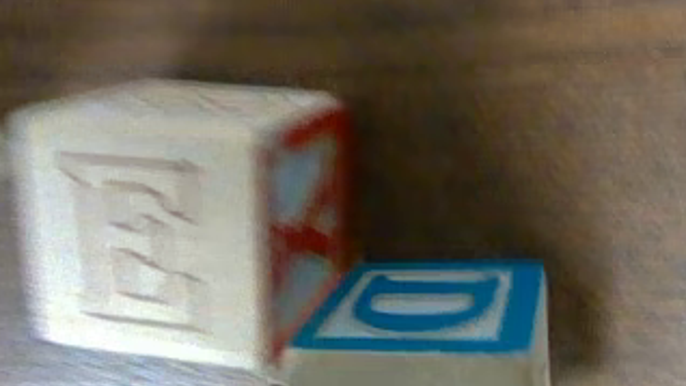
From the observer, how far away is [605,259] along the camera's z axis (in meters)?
0.104

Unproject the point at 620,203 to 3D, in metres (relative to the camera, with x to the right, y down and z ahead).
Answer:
(0.042, 0.002, 0.101)

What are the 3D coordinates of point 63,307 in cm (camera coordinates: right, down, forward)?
(-3.5, 1.5, 9.7)

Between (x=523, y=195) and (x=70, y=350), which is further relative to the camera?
(x=70, y=350)

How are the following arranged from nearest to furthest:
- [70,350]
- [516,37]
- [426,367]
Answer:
[426,367]
[516,37]
[70,350]

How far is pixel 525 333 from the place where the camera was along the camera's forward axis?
0.081 meters

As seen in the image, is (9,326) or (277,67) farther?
(9,326)

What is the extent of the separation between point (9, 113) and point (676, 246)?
114 millimetres

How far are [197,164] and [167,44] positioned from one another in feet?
0.131

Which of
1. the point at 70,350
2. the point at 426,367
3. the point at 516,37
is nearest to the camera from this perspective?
the point at 426,367

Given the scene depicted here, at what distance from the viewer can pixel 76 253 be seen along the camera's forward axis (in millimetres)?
95

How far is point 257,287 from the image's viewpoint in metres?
0.088

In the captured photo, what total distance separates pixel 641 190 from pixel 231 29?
69 mm

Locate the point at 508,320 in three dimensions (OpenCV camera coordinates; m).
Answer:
(0.021, 0.016, 0.085)

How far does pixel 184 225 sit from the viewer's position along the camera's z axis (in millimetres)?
90

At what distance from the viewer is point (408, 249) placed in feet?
0.374

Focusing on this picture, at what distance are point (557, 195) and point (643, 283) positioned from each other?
1.9 cm

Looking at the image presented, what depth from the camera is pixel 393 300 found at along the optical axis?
96mm

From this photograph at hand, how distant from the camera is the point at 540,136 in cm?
10.3

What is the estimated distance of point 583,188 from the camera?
10.3 cm

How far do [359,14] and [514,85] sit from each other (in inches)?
1.03

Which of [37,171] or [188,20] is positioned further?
[188,20]

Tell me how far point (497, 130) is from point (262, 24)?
0.133 ft
